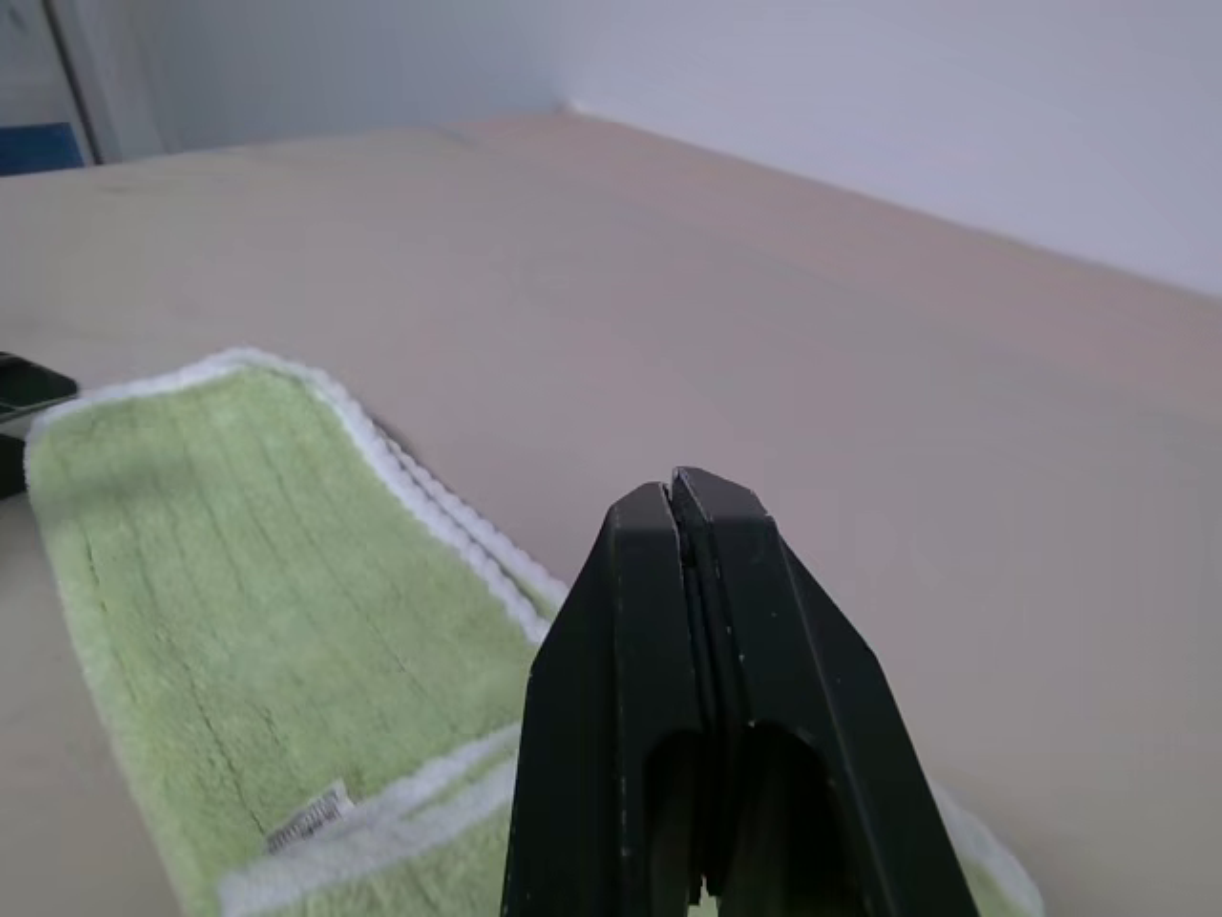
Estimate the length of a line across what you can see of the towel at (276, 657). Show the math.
True size ~ 12.9 cm
Edge pixels: (100, 711), (549, 575)
Apparent size = sqrt((549 - 100)**2 + (711 - 575)**2) = 469 px
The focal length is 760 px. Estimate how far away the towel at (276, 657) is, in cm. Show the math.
Depth = focal length * true size / apparent size = 760 * 12.9 / 469 = 20.9 cm
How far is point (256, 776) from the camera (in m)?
0.18
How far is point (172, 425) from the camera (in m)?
0.30
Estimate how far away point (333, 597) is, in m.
0.23
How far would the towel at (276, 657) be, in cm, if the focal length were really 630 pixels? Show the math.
Depth = focal length * true size / apparent size = 630 * 12.9 / 469 = 17.3 cm
